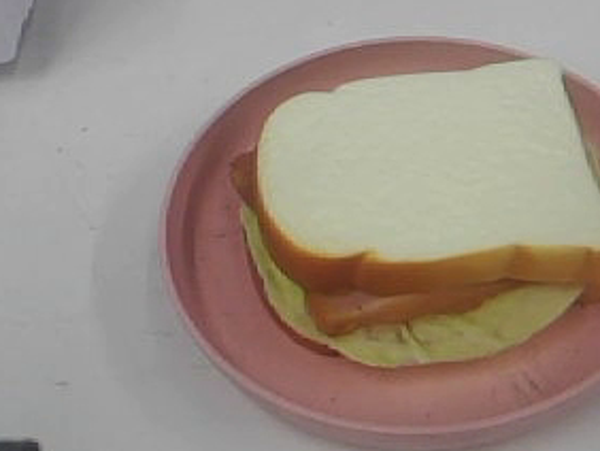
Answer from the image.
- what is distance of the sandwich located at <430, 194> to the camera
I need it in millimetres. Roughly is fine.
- 401 mm
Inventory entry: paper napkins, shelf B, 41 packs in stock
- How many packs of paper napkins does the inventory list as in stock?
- 41 packs
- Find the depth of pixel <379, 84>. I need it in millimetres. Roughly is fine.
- 444 mm
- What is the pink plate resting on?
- The pink plate is on a white surface.
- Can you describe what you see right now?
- I see a sandwich made with white bread, lettuce and a reddish-brown filling, sitting on a round pink plate on a white surface.
